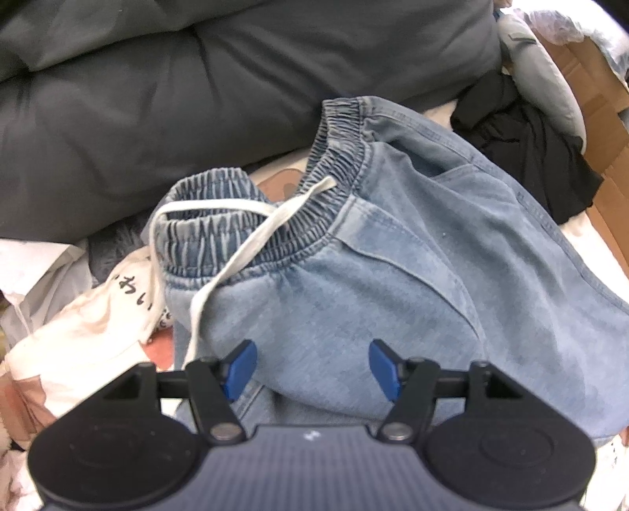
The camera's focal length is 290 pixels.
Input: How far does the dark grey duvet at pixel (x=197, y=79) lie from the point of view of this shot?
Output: I'd say 211mm.
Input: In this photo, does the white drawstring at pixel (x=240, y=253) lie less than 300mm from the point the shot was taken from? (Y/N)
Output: Y
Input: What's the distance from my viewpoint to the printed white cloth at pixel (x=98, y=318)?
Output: Roughly 219mm.
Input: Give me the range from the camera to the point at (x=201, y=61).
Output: The depth is 204mm.
